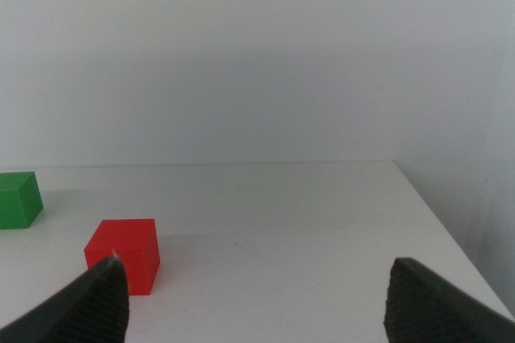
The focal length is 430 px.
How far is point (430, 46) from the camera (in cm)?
59.4
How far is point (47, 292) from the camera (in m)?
0.39
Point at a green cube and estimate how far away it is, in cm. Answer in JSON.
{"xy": [9, 201], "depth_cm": 49.5}
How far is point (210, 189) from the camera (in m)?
0.58
